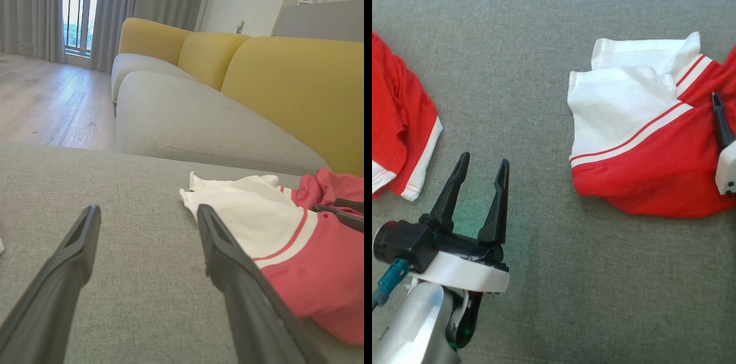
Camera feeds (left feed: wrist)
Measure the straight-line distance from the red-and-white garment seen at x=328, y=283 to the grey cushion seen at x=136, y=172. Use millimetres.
~221 mm.
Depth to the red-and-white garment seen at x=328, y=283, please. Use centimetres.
~16.4 cm.
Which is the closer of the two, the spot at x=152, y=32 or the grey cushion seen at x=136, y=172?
The grey cushion seen at x=136, y=172.
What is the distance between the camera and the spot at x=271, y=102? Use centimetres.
~111.4 cm.
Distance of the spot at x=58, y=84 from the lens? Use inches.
~82.8 in.
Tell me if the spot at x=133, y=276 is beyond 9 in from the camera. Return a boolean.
False
